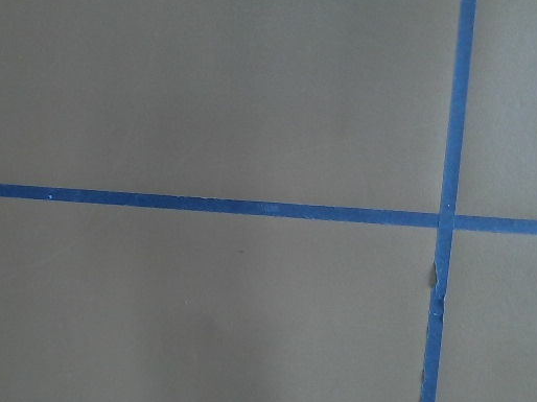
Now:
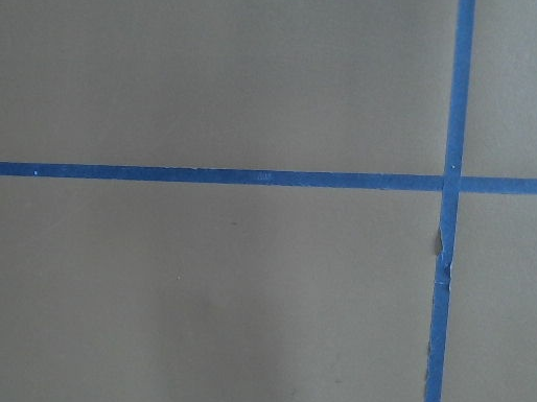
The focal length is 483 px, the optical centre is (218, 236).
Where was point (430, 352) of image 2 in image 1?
[424, 379]
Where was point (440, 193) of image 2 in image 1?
[435, 230]
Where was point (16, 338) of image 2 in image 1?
[23, 357]
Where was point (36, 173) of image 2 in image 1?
[50, 197]
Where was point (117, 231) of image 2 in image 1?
[127, 255]
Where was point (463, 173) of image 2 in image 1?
[457, 212]
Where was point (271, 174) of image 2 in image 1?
[277, 206]
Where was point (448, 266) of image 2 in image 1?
[442, 299]
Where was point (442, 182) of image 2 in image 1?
[437, 219]
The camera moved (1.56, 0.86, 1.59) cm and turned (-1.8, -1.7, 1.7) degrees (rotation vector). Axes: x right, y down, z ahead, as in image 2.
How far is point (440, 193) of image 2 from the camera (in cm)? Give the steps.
Match in image 1: (435, 230)
Lens distortion: small
Without the rotation = (435, 230) rotated by (1.8, 1.7, -1.7) degrees = (452, 208)
Shift in y = 208 - 193 = 15 px
Pixels from centre = 208 - 236 = -28 px
Depth = (focal length * move down - pixels from centre * move ahead) / shift = (483 * 0.86 - (-28) * 1.59) / 15 = (415.38 - (-44.52)) / 15 = 459.9 / 15 = 30.7 cm
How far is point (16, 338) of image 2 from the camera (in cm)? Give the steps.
Match in image 1: (23, 357)
Lens distortion: small
Without the rotation = (23, 357) rotated by (1.8, 1.7, -1.7) degrees = (44, 345)
Shift in x = 44 - 16 = 28 px
Pixels from centre = 44 - 218 = -174 px
Depth = (focal length * move right - pixels from centre * move ahead) / shift = (483 * 1.56 - (-174) * 1.59) / 28 = (753.48 - (-276.66)) / 28 = 1030.14 / 28 = 36.8 cm
